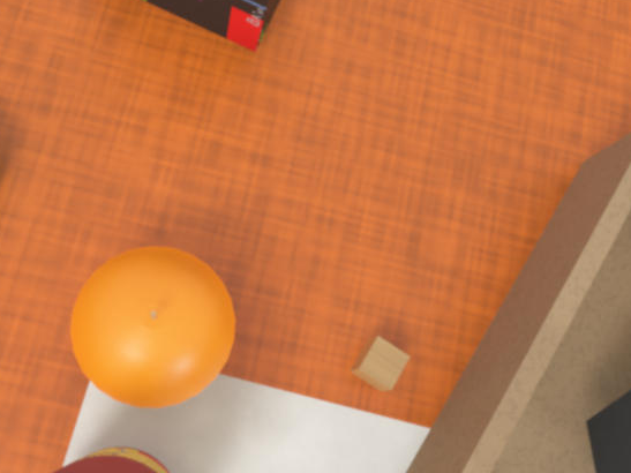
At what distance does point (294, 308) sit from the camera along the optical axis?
1.400 ft

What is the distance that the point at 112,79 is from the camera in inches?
17.20

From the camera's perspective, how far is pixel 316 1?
1.556ft

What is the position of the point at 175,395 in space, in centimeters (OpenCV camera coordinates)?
(-6.5, 7.3, 35.2)

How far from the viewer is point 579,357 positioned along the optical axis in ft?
1.474

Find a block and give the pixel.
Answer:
(380, 363)

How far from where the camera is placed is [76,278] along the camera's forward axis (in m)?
0.407

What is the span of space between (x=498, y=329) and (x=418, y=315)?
1.80 inches

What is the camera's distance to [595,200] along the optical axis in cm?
41.6

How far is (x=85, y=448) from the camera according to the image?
15.31 inches

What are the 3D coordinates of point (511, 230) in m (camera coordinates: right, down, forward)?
(0.119, -0.004, 0.463)

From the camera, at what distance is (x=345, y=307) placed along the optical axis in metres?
0.432
